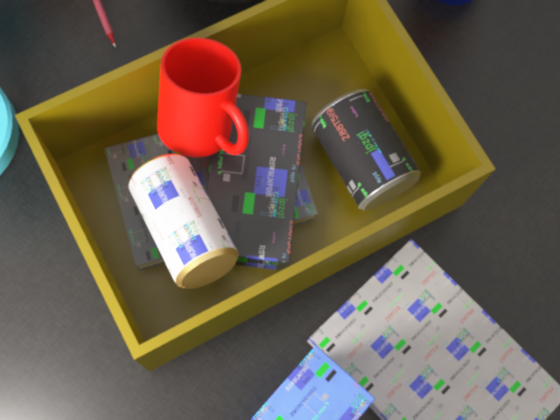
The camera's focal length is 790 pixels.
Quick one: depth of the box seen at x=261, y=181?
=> ~0.822 m
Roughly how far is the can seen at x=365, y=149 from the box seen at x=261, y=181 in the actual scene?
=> ~0.113 m
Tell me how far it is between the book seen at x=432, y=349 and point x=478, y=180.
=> ~0.175 m
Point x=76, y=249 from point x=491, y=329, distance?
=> ~0.438 m
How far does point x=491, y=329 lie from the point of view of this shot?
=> ~0.800 m
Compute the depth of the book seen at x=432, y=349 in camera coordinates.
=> ~0.792 m
